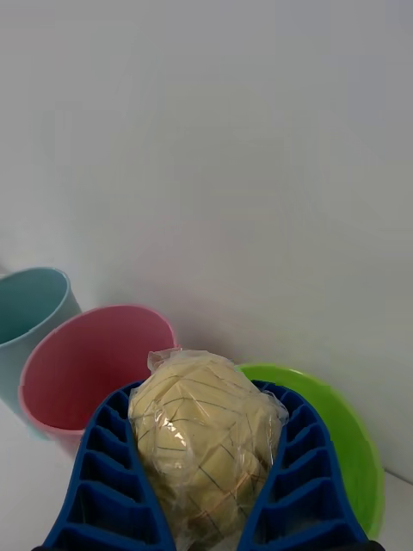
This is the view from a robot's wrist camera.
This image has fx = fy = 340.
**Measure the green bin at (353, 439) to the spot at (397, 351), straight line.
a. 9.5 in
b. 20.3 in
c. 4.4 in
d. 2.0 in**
c

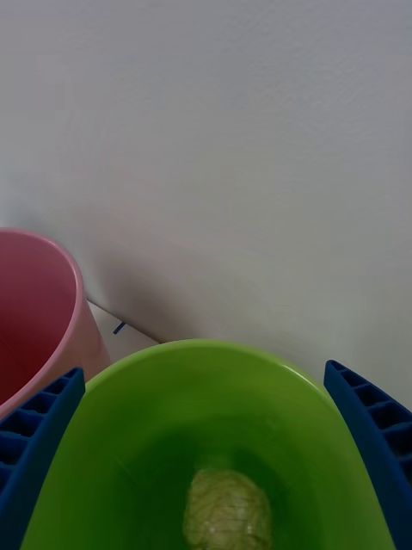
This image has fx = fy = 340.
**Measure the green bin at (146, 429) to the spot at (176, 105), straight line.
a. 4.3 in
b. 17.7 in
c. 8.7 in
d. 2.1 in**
c

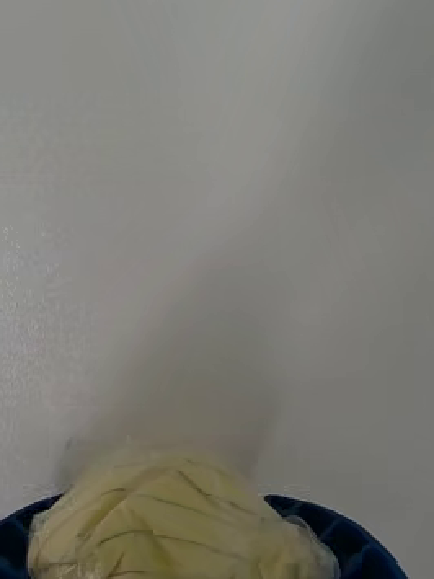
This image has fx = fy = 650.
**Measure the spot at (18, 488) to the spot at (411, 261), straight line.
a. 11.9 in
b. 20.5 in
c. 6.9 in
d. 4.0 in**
d

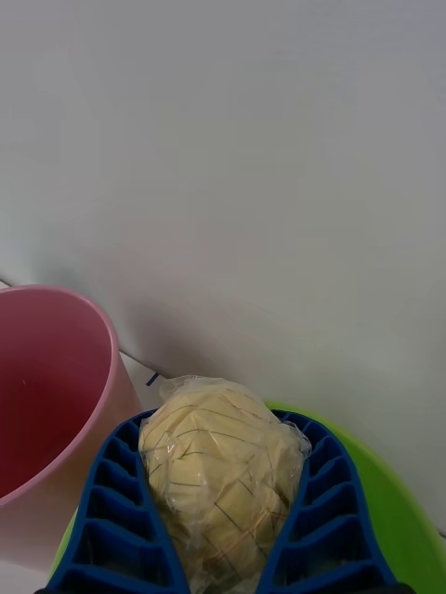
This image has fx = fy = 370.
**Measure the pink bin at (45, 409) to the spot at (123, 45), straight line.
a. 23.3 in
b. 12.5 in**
b

